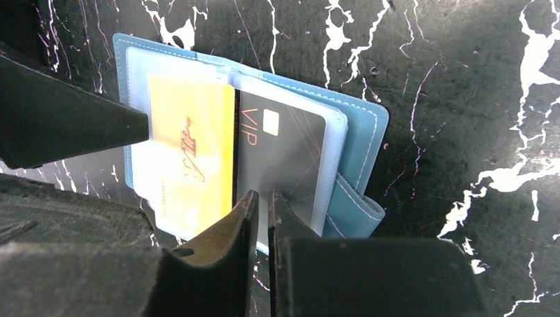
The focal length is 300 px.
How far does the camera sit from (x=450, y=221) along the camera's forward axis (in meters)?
0.120

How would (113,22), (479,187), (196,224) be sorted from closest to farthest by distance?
1. (479,187)
2. (196,224)
3. (113,22)

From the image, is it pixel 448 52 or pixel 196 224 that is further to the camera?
pixel 196 224

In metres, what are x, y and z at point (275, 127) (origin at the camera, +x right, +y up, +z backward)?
(-0.002, 0.014, -0.138)

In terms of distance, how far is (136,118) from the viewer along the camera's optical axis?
0.165 m

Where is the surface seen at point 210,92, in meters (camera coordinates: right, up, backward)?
(-0.033, 0.031, -0.141)

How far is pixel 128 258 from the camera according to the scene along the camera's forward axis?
1.29 inches

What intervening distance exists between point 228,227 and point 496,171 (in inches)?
3.70

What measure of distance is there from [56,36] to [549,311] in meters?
0.342

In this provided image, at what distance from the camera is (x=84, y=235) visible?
0.099 m

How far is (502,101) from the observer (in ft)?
0.324

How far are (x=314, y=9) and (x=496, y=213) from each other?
104mm

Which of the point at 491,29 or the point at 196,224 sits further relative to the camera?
the point at 196,224

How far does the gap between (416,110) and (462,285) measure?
3.70 inches

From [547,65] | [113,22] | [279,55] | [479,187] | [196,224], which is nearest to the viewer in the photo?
[547,65]

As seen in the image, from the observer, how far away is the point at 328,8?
0.390 feet

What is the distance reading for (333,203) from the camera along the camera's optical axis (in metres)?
0.136

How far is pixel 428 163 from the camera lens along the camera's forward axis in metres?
0.117

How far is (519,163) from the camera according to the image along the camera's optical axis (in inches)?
4.00

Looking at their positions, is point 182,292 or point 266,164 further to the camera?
point 266,164

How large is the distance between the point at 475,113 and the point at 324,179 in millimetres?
61

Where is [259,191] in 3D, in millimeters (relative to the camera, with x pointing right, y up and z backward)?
(-11, -17, -156)

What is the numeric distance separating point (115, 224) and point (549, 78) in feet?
0.476
